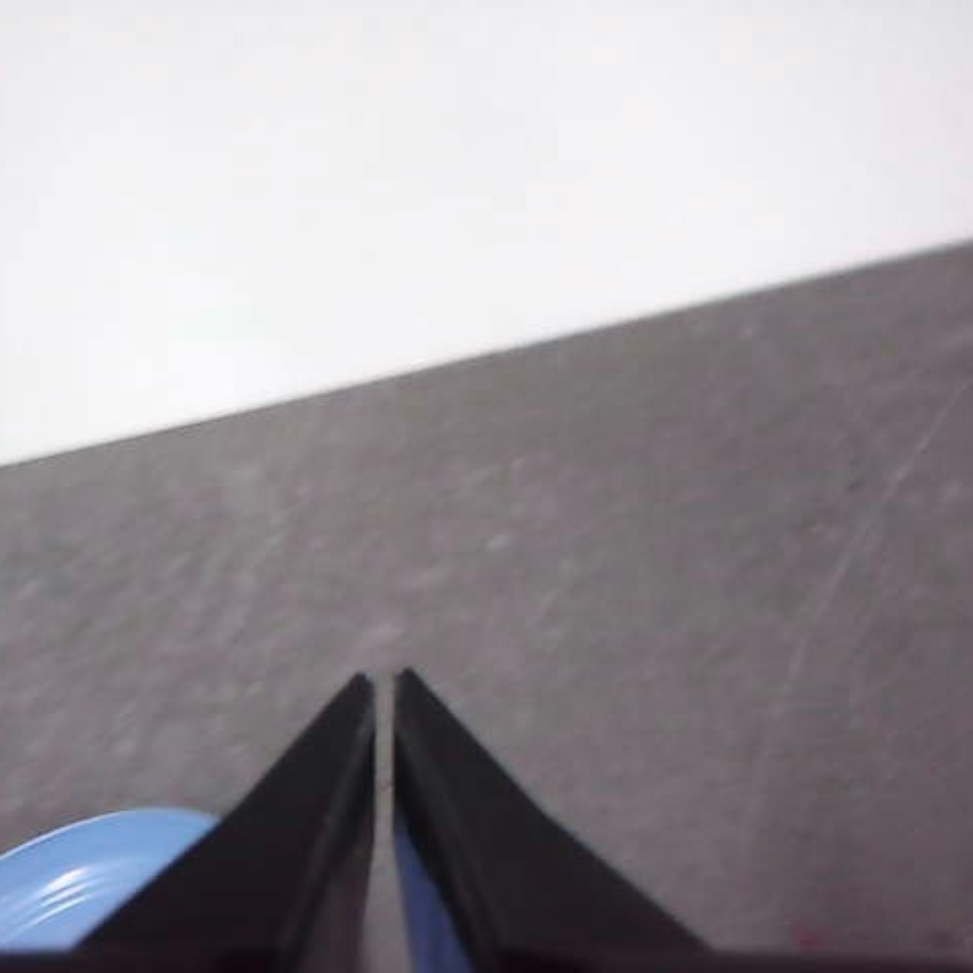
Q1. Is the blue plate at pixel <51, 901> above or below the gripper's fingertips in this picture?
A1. Below

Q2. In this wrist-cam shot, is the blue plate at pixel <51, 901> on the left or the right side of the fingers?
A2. Left

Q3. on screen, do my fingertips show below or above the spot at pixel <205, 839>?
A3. Above

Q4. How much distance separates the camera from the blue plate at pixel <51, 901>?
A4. Approximately 37.8 cm

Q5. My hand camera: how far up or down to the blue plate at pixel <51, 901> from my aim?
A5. Down: 22.5 cm

